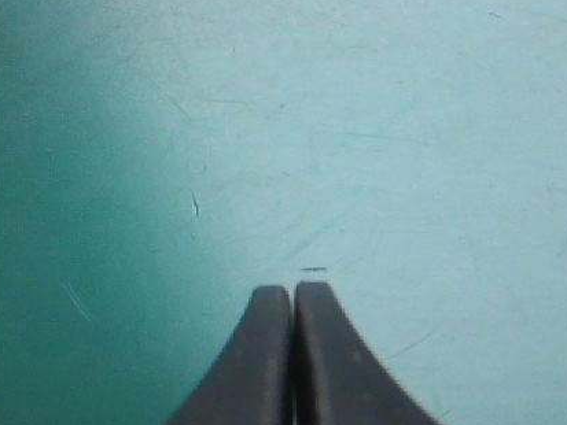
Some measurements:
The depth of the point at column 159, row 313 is 0.249 metres.
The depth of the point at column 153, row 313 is 0.249 metres.
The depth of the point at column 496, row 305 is 0.249 metres.
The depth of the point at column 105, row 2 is 0.287 metres.
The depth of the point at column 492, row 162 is 0.264 metres.
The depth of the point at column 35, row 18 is 0.285 metres.
